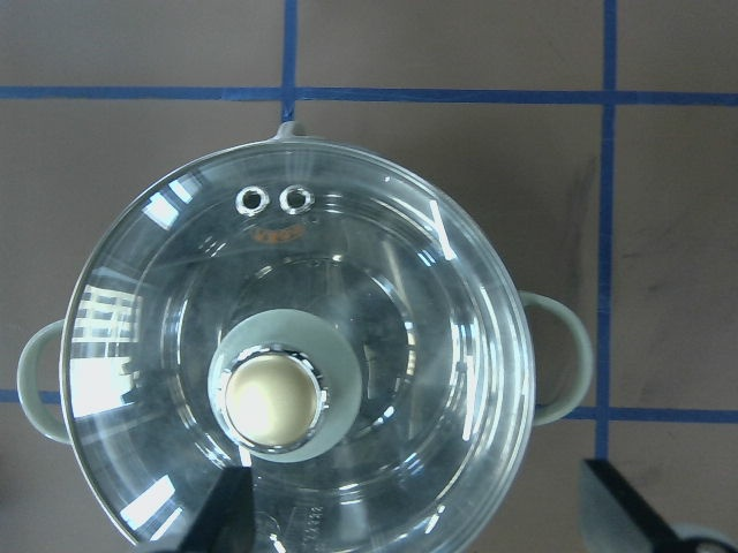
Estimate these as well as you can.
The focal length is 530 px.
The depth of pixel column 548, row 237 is 15.9 inches.
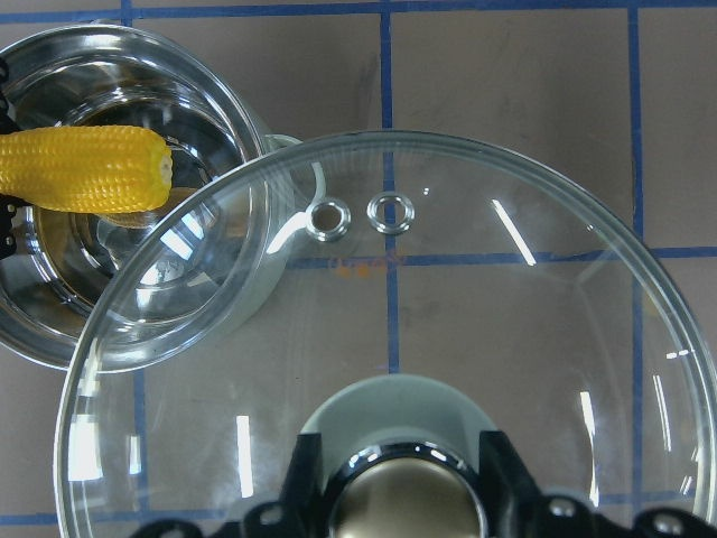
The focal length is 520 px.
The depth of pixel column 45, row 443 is 19.3 inches.
